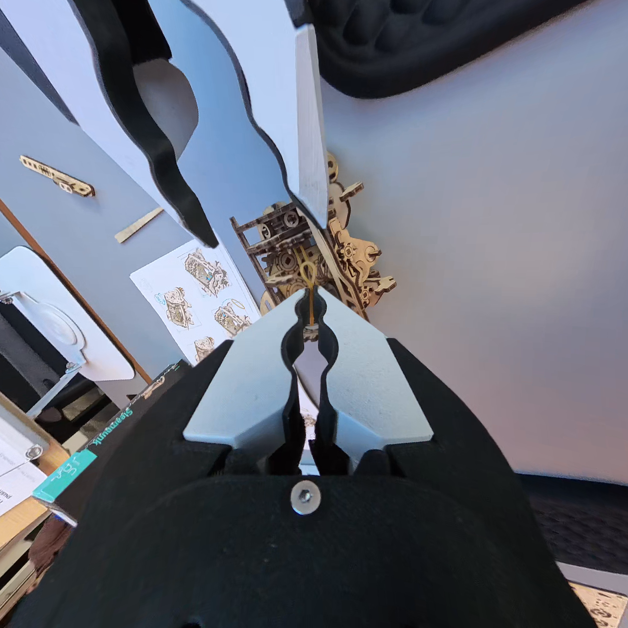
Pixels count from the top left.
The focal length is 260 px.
Prompt: ok so the spot at pixel [8, 365] and the spot at pixel [19, 193], which one is further away from the camera in this shot
Reply in plain English.
Response: Comparing the spot at pixel [19, 193] and the spot at pixel [8, 365], the more distant object is the spot at pixel [8, 365].

Prompt: Report the depth value at the spot at pixel [410, 171]. Reply in plain English.
Response: The depth of the spot at pixel [410, 171] is 0.160 m.

Prompt: Is it the case that the spot at pixel [305, 82] lies farther from the camera than the spot at pixel [370, 139]?
Response: nope

Prompt: If I'm looking through this camera, how far away is the spot at pixel [299, 194]? Reply in plain English.
Response: The spot at pixel [299, 194] sits 0.102 m from the camera.

Prompt: How far from the camera would you say the spot at pixel [615, 615] is? Reply in plain English.
Response: The z-distance from the camera to the spot at pixel [615, 615] is 0.329 m.

